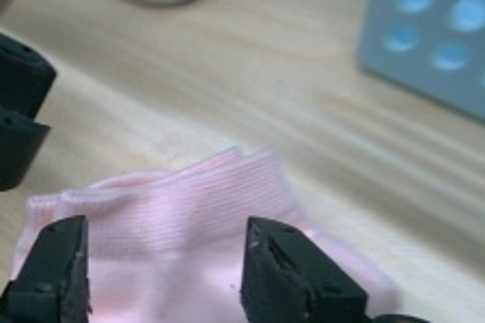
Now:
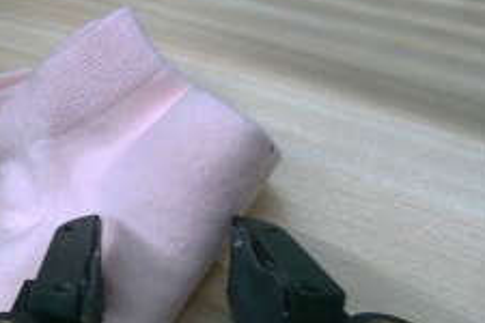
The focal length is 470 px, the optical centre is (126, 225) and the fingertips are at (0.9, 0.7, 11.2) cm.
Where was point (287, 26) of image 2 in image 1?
[401, 176]
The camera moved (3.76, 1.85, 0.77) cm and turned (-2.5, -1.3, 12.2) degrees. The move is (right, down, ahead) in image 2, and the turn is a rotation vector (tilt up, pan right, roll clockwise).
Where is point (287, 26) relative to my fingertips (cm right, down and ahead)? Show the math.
Same point in image 1: (401, 176)
Lens distortion: small
Corrected for the turn = (401, 176) rotated by (2.5, 1.3, -12.2) degrees = (399, 95)
Parallax in x = 399 - 287 = 112 px
Pixels from centre = 399 - 126 = 273 px
Depth = (focal length * move right - pixels from centre * move ahead) / parallax = (470 * 3.76 - 273 * 0.77) / 112 = (1767.2 - 210.21) / 112 = 1556.99 / 112 = 13.9 cm
Right of the camera = (x - centre x) * depth / focal length = (287 - 126) * 13.9 / 470 = 4.8 cm
Down from the camera = (y - centre y) * depth / focal length = (26 - 225) * 13.9 / 470 = -5.9 cm
Offset = (right, down, depth) - fingertips = (4.8, -5.9, 13.9) - (0.9, 0.7, 11.2) = (3.9, -6.6, 2.7) cm
If I closed now, would that point be between the fingertips? no
